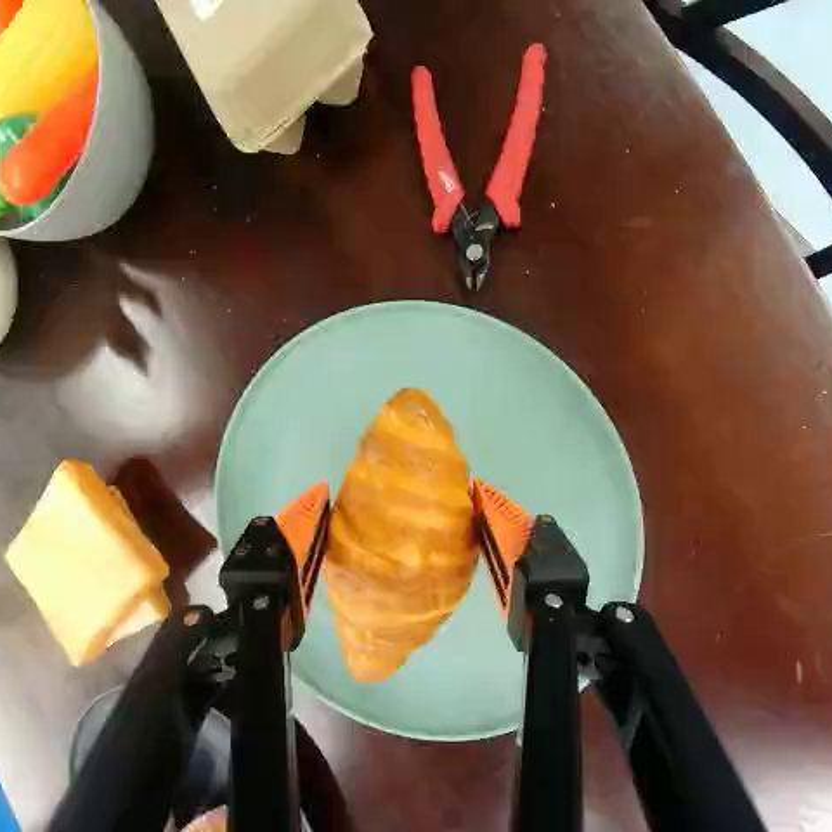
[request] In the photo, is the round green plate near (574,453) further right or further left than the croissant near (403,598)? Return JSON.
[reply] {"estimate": "right"}
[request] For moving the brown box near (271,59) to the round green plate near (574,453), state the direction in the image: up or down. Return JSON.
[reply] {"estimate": "down"}
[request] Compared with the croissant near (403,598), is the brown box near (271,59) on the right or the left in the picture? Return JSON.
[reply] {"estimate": "left"}
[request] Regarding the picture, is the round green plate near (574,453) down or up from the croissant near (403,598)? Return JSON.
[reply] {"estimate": "up"}
